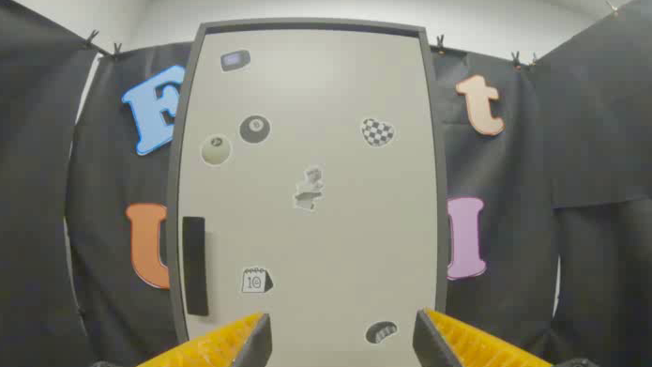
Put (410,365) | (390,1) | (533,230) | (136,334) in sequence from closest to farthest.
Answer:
(410,365) → (136,334) → (533,230) → (390,1)

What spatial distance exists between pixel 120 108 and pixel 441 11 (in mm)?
1495

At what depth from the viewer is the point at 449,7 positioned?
1220 mm

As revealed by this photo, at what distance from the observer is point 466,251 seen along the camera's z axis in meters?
0.945

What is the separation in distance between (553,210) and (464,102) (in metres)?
0.576

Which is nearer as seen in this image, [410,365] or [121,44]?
[410,365]

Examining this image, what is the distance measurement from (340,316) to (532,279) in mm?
942

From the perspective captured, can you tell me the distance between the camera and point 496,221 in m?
0.968

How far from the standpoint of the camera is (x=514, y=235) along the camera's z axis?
94.9 cm

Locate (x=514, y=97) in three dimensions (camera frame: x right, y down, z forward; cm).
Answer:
(76.5, -42.3, 104.8)

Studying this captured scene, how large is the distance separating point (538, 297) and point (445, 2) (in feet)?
5.293

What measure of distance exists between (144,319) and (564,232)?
1475 millimetres

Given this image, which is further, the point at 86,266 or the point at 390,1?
the point at 390,1

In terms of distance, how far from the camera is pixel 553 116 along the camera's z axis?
894mm

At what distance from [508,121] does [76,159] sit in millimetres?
1640

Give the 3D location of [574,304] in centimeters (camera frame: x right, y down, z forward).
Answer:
(87.9, 46.8, 73.4)

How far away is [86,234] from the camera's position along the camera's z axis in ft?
2.641

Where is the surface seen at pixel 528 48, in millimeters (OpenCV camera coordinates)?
(1004, -810, 1158)

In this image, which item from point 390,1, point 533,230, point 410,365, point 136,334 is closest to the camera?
point 410,365

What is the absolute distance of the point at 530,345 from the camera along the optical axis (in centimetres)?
86.0

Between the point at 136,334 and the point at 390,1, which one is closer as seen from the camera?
the point at 136,334

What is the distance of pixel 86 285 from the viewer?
2.530 ft

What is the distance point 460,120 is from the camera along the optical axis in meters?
1.029
